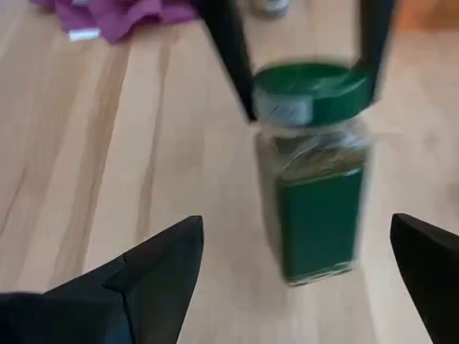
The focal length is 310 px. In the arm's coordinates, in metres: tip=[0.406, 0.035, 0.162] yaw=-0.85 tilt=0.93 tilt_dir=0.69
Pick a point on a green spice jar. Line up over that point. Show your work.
Green spice jar: at (313, 172)
Where the gripper would land: (287, 255)
Error right in the image ~ 0.007 m
Error up in the image ~ 0.020 m
Image right, in the arm's axes = (cos(yaw), sin(yaw)) = (cos(-0.85), sin(-0.85)) = (0.660, -0.751)
Image up, in the arm's axes = (-sin(yaw), cos(yaw)) = (0.751, 0.660)
Move = error right * image right + error up * image up = 0.007 * (0.660, -0.751) + 0.020 * (0.751, 0.660) = (0.020, 0.008) m
New position = tip + move = (0.406, 0.035) + (0.020, 0.008) = (0.426, 0.043) m
Length of the move = sqrt(0.020**2 + 0.008**2) = 0.022 m
Lined up to begin with (within 0.02 m)? 0.022 >= 0.02, so no
